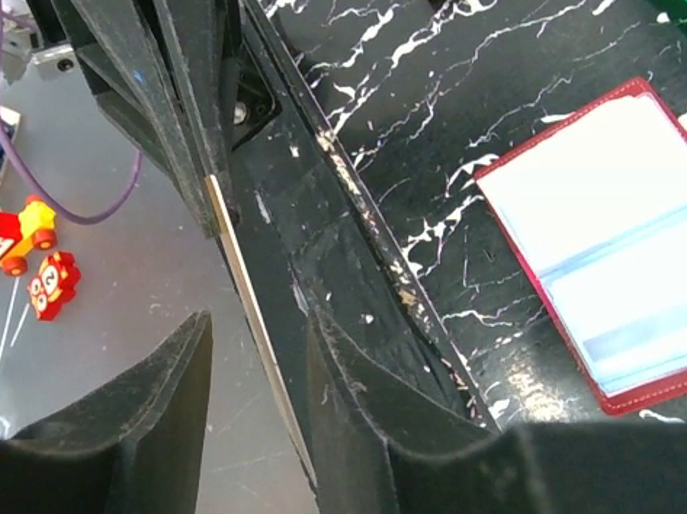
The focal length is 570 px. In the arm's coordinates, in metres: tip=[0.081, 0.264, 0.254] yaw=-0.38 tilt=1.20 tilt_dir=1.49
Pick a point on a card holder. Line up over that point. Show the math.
Card holder: at (626, 249)
Going straight down, the gripper lands at: (509, 358)
Offset right in the image ≈ 0.067 m
Offset up in the image ≈ 0.055 m
Image right, in the arm's axes = (cos(yaw), sin(yaw)) = (cos(-0.38), sin(-0.38)) = (0.929, -0.371)
Image up, in the arm's axes = (-sin(yaw), cos(yaw)) = (0.371, 0.929)
Move = offset right × image right + offset up × image up = 0.067 × (0.929, -0.371) + 0.055 × (0.371, 0.929) = (0.083, 0.026) m
Goal = tip + move = (0.081, 0.264) + (0.083, 0.026) = (0.164, 0.290) m
Length of the move = √(0.083² + 0.026²) = 0.087 m
Lined up to begin with (within 0.02 m)? 0.087 ≥ 0.02, so no
